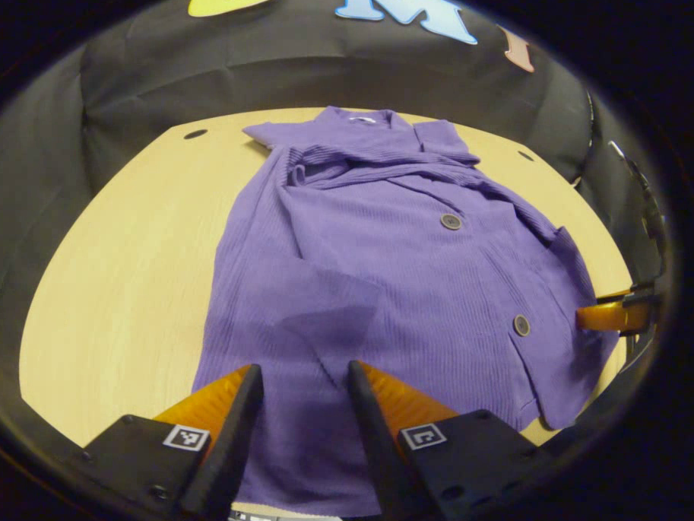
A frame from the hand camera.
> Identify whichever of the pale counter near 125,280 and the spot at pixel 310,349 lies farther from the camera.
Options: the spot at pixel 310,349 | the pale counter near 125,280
the pale counter near 125,280
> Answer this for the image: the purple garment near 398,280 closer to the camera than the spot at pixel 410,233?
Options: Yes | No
Yes
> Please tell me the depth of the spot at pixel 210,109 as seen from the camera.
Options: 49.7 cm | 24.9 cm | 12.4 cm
49.7 cm
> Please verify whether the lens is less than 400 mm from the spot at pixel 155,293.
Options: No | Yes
Yes
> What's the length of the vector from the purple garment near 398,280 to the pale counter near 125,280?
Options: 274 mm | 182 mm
274 mm
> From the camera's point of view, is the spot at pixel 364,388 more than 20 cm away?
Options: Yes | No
No
